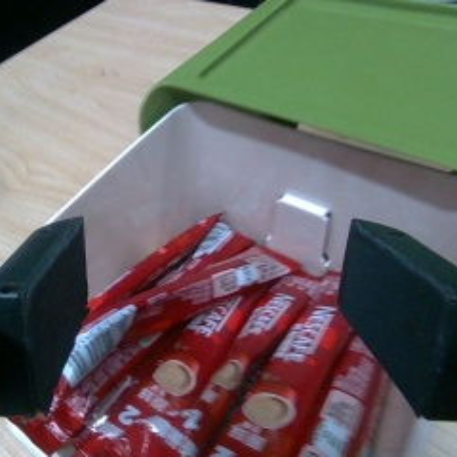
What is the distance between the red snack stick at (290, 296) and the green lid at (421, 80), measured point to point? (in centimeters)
Roughly 10.5 cm in a straight line.
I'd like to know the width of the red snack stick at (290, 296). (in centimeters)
Approximately 1.6 cm.
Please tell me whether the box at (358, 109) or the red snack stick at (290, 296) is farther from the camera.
The red snack stick is further.
